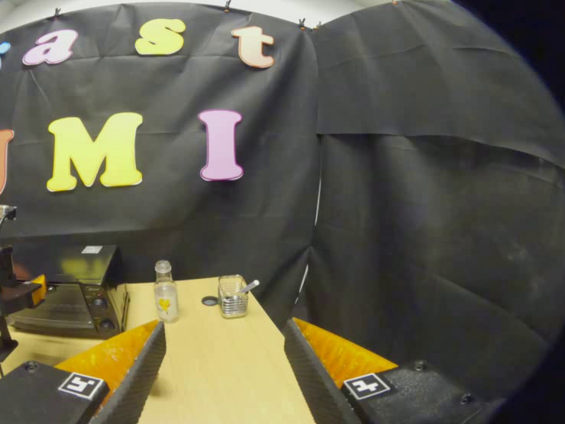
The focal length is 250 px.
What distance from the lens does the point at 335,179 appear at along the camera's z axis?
924 millimetres

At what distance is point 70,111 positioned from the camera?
55.3 cm

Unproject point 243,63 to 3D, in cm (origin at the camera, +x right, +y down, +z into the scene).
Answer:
(-10.9, -67.4, 80.8)

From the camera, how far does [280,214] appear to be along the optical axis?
963 mm

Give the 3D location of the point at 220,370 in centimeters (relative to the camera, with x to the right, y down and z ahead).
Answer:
(-10.9, 37.5, 40.3)

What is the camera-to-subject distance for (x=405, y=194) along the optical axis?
2.226 feet

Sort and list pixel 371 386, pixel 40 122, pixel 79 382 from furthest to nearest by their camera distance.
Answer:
1. pixel 40 122
2. pixel 371 386
3. pixel 79 382

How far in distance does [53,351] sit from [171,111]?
2.985ft

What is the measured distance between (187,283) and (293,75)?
3.351 ft

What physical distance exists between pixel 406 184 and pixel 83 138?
1060 millimetres

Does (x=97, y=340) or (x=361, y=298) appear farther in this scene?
(x=361, y=298)

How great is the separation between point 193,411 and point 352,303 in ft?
2.251

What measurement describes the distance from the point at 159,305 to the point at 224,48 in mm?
1056

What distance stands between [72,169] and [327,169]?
3.134 ft

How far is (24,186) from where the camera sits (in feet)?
1.626

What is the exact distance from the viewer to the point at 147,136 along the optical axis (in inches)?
28.08

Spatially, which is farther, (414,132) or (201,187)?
(201,187)

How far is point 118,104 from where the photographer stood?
640mm

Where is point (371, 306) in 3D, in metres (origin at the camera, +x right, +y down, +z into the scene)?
(0.328, 0.354, 0.758)

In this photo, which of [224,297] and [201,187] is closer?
[224,297]

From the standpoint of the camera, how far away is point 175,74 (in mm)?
709

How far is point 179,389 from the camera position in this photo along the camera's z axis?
0.324 m

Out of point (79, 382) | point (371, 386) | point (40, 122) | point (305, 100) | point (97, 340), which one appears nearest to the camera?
point (79, 382)
